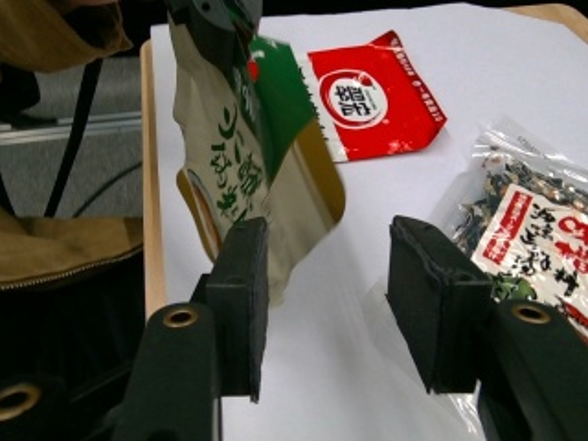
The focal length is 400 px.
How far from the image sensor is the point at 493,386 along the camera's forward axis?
68mm

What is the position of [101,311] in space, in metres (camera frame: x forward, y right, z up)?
(0.333, -0.160, -0.076)

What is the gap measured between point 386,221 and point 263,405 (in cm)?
16.1

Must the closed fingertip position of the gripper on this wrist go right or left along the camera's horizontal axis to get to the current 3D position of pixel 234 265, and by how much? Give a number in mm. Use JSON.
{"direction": "left", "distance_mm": 21}

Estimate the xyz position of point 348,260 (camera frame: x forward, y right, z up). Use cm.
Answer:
(29.1, 3.9, -2.9)

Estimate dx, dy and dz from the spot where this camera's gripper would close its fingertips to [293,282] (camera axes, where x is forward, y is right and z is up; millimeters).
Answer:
(167, -10, -36)

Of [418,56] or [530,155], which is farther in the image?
[418,56]

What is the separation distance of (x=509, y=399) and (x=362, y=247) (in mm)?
237

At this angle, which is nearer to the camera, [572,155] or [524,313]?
[524,313]

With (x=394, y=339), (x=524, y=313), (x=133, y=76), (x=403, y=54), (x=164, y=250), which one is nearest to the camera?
(x=524, y=313)

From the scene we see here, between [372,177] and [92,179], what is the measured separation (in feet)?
3.449

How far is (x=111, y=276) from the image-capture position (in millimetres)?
352

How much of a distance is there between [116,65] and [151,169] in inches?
52.36

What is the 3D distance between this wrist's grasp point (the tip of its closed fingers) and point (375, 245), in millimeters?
194

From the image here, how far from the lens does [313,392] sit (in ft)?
0.781

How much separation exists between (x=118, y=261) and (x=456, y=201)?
291 millimetres

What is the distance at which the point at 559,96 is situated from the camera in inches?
16.23

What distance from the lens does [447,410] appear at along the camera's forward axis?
9.23 inches

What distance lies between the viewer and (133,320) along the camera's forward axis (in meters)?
0.335

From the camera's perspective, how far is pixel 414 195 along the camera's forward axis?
32.8 cm

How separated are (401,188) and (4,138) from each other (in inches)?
53.19

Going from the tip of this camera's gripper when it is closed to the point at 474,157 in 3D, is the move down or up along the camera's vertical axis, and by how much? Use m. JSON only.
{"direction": "up", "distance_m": 0.062}

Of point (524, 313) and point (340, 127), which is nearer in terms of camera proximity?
point (524, 313)

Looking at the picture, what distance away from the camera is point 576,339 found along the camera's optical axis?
0.199ft

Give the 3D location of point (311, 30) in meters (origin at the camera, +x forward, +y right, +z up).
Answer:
(0.461, 0.020, 0.220)

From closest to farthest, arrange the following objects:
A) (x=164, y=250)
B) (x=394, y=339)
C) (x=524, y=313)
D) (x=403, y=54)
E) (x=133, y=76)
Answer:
(x=524, y=313), (x=394, y=339), (x=164, y=250), (x=403, y=54), (x=133, y=76)

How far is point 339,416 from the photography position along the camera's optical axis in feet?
0.758
